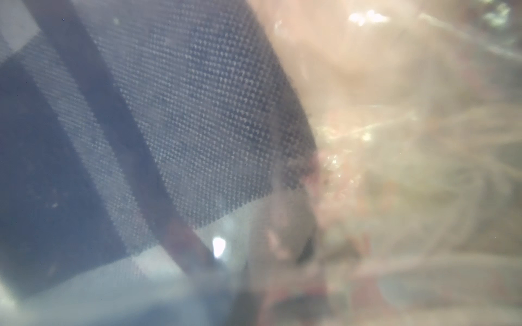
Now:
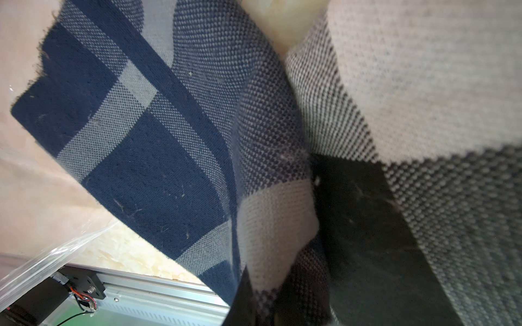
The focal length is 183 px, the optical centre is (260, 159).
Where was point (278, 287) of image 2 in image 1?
moved
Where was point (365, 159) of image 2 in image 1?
moved
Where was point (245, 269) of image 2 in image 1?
moved
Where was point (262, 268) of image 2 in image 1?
moved
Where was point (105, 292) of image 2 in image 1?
out of view
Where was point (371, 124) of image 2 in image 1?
moved
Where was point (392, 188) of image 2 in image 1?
moved
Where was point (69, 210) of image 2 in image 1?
out of view
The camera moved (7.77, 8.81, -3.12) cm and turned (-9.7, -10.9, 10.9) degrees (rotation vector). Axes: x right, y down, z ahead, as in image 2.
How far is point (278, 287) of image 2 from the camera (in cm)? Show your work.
In image 1: it moved, so can't triangulate
Depth ≈ 6.5 cm
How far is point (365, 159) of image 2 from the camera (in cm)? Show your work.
In image 1: it moved, so can't triangulate
Depth ≈ 6.7 cm
